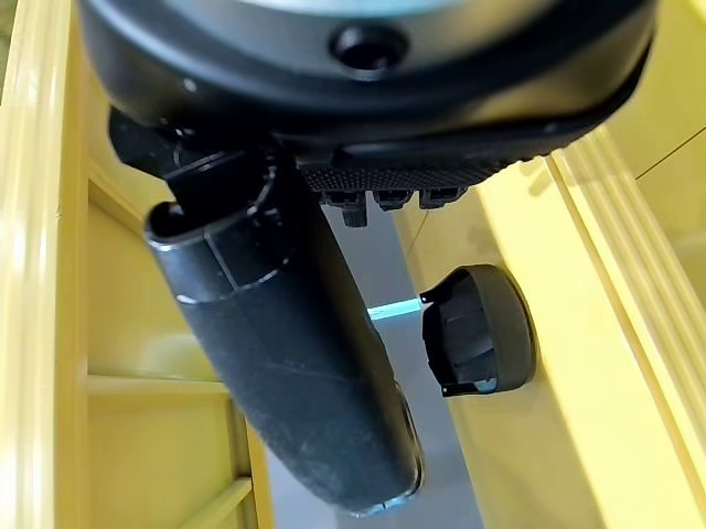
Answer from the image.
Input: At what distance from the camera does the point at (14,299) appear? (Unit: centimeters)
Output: Approx. 20.8 cm.
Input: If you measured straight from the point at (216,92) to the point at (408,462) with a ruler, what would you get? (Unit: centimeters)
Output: Approx. 8.0 cm.
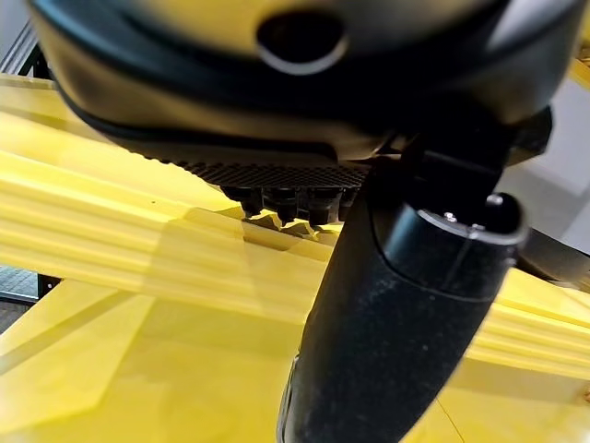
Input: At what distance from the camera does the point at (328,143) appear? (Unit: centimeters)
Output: Approx. 6.1 cm.
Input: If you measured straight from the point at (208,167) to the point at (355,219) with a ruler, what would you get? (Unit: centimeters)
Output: Approx. 4.2 cm.
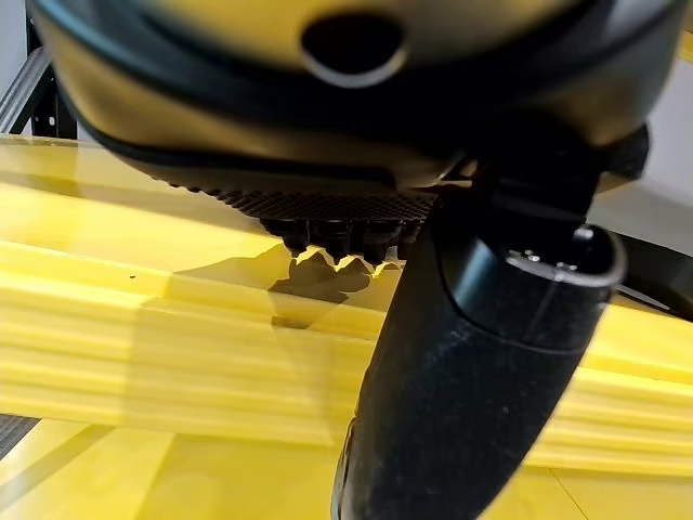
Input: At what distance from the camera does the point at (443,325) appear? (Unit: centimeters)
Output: Approx. 6.1 cm.
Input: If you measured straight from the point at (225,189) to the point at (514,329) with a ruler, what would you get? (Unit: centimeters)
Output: Approx. 6.2 cm.
